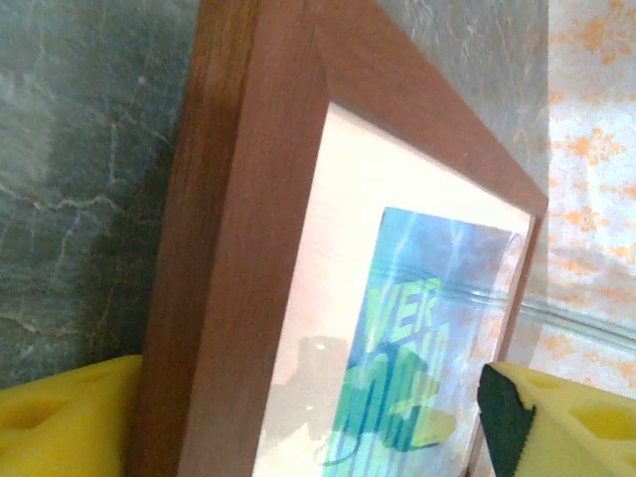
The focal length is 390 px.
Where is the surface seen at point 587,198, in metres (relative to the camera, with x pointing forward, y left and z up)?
(0.507, -0.360, 0.054)

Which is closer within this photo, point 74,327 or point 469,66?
point 74,327

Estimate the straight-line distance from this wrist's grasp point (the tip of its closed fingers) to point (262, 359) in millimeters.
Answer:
20

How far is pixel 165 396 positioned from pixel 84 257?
1.51 inches

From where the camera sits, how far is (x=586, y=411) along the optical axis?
0.069 meters

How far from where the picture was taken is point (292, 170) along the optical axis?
0.074 meters

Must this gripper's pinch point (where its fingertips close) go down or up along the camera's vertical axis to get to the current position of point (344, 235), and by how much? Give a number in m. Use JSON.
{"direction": "up", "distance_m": 0.036}

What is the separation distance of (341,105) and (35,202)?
0.223 ft

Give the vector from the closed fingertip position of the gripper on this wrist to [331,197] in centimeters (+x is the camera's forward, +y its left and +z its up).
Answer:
(1.1, -0.4, 4.6)

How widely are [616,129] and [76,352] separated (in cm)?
50.9

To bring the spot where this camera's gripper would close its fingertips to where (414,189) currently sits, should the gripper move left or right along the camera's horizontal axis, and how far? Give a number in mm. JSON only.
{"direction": "right", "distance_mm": 36}

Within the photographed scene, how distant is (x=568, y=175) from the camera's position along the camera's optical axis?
1.604ft

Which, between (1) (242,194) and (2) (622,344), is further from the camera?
(2) (622,344)

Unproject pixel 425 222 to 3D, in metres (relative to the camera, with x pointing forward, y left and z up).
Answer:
(0.157, -0.045, 0.007)

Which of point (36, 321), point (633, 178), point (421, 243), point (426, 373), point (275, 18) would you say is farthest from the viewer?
point (633, 178)

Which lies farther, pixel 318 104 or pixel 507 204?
pixel 507 204

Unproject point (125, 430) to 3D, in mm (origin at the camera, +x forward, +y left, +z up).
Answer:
(80, 39, -40)

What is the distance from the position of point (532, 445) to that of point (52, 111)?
0.110m

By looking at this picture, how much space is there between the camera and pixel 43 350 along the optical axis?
3.28 inches

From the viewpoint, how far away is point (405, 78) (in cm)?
10.8

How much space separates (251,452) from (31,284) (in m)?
0.059

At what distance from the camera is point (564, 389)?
0.244 feet

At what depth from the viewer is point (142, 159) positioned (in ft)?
0.295

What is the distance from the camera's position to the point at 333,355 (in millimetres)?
126

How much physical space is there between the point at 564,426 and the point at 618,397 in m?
0.018

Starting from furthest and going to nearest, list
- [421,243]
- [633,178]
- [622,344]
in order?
[622,344] → [633,178] → [421,243]

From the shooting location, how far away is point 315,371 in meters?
0.121
